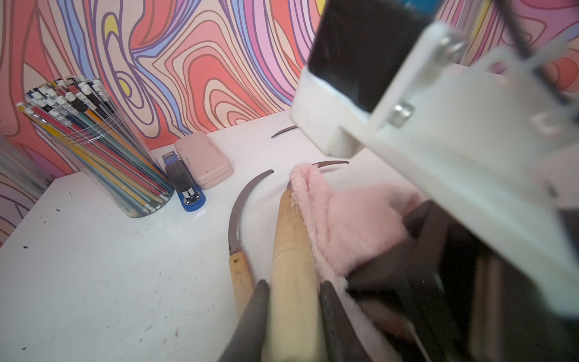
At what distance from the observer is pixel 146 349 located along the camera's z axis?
209mm

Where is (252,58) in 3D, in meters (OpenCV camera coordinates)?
(-0.093, -0.270, 0.492)

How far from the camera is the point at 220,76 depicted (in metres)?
0.491

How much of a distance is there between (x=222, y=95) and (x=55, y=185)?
0.406 metres

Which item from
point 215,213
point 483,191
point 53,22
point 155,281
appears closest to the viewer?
point 483,191

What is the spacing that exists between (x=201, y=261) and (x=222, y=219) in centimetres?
6.4

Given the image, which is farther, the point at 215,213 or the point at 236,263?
the point at 215,213

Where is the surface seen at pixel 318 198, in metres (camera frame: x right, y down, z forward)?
(0.020, 0.014, 0.148)

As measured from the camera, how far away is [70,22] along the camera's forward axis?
36.8cm

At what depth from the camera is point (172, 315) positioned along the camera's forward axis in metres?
0.228

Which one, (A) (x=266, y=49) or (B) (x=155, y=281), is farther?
(A) (x=266, y=49)

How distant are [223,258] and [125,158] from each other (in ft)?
0.647

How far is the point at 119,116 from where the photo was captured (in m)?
0.280

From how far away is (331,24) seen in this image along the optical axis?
62 mm

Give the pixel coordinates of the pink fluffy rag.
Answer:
(354, 225)

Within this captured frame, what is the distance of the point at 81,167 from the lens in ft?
0.908

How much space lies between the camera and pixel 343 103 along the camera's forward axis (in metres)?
0.064

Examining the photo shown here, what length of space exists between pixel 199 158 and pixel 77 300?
0.241m
